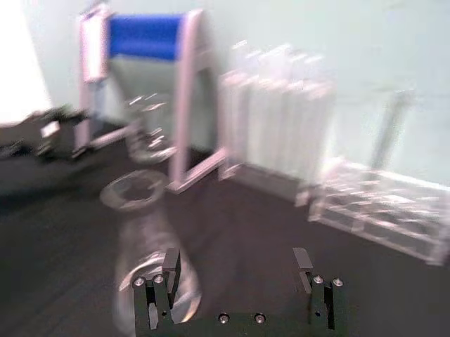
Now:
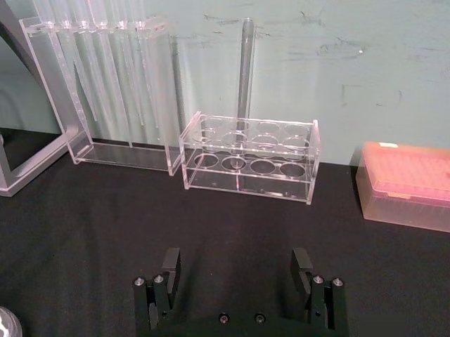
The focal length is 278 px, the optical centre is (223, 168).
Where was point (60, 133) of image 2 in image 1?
[215, 151]
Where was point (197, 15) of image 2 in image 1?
[355, 82]
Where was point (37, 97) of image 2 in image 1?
[205, 122]
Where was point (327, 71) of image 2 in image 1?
out of view
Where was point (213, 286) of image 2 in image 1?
hidden
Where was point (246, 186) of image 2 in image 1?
[369, 232]
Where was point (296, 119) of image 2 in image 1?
[432, 182]
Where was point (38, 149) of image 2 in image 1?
[197, 161]
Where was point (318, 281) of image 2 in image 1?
on the gripper
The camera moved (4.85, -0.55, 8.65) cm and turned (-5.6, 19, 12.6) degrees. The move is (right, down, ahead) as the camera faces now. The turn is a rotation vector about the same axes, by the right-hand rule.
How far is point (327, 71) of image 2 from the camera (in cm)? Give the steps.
Match in image 1: out of view, so can't triangulate
Depth ≈ 32.0 cm
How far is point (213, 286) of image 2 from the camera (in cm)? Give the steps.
Match in image 1: hidden, so can't triangulate
Depth ≈ 24.1 cm
